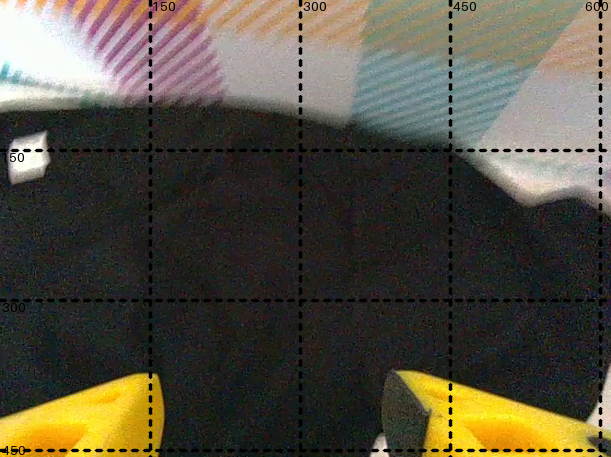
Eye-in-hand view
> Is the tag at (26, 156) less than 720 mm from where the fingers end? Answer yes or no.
Yes.
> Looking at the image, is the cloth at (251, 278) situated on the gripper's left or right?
Left.
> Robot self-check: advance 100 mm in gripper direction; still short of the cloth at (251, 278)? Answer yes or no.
Yes.
